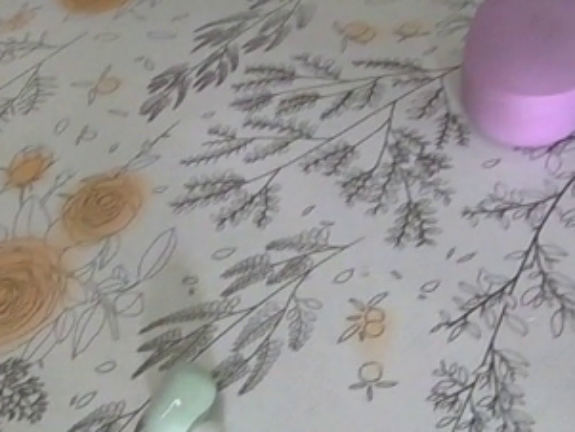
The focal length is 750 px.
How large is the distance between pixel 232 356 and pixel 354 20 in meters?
0.153

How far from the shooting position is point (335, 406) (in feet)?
0.620

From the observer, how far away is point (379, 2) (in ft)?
0.980

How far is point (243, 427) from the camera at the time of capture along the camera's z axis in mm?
188

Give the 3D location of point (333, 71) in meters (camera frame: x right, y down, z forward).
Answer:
(0.016, -0.053, 0.274)

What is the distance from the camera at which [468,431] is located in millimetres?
181

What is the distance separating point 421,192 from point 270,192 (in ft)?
0.153

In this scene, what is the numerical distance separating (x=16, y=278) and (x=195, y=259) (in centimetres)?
5.8

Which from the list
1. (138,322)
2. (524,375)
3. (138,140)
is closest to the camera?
(524,375)

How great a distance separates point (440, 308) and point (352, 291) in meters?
0.024

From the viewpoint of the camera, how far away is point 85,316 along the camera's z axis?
0.708ft

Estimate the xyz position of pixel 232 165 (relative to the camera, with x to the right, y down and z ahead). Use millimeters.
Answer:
(-19, -17, 249)

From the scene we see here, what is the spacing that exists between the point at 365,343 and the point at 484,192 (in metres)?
0.062

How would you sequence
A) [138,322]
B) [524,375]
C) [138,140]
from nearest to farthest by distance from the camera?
[524,375] → [138,322] → [138,140]

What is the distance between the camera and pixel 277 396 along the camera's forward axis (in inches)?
7.58

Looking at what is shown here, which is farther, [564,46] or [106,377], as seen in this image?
[564,46]

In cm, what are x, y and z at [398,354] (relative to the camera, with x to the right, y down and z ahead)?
(2.8, 3.5, 19.6)

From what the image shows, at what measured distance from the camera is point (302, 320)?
206mm

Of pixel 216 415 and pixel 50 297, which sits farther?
pixel 50 297

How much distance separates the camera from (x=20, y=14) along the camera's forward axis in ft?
1.087

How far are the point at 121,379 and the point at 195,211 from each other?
0.199 feet

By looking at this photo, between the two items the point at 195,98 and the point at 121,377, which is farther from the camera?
the point at 195,98

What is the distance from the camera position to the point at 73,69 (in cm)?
29.7
